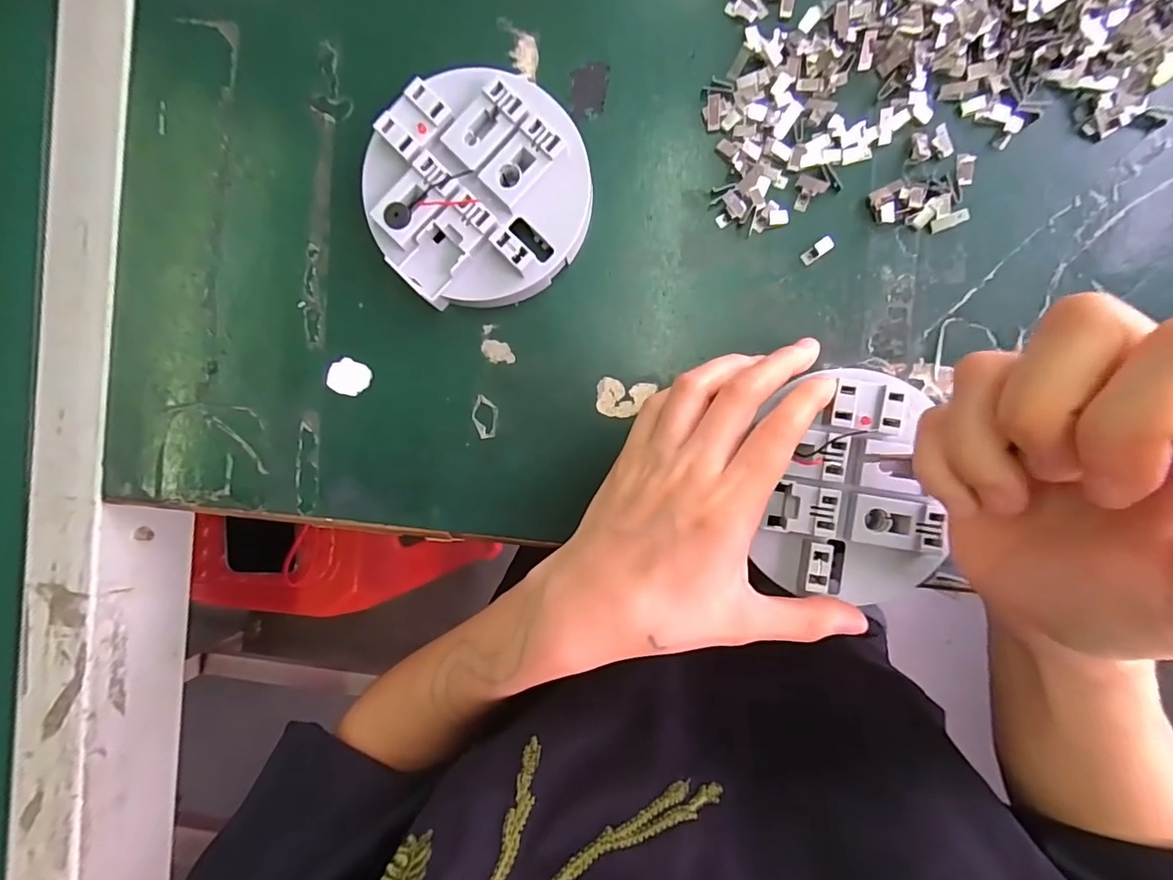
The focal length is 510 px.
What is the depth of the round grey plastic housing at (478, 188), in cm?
23.9
